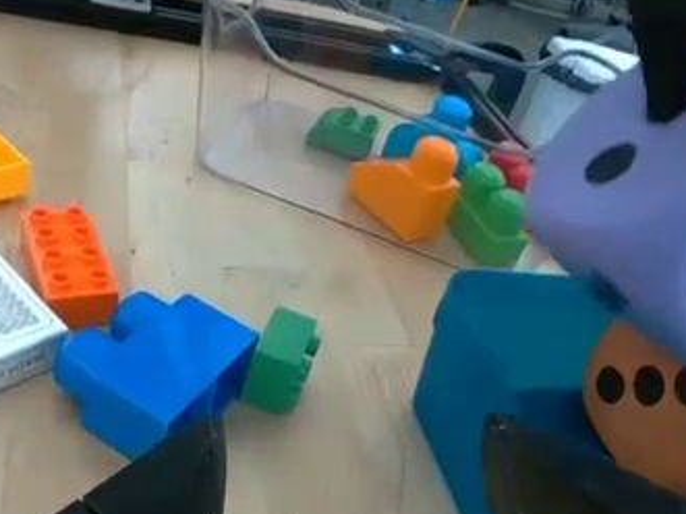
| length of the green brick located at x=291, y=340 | 44mm |
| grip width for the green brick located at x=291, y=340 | 24mm |
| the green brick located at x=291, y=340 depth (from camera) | 278mm |
